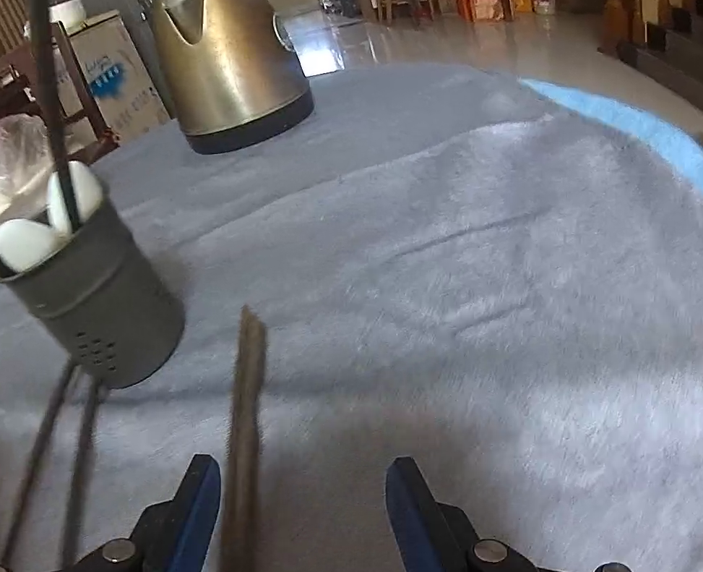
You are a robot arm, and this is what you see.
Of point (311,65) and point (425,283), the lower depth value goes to point (425,283).
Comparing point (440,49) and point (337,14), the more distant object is point (337,14).
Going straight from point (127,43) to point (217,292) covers 7.8 ft.
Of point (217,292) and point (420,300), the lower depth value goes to point (420,300).
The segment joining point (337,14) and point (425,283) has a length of 15.3 ft.
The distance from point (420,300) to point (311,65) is 9.8 ft.
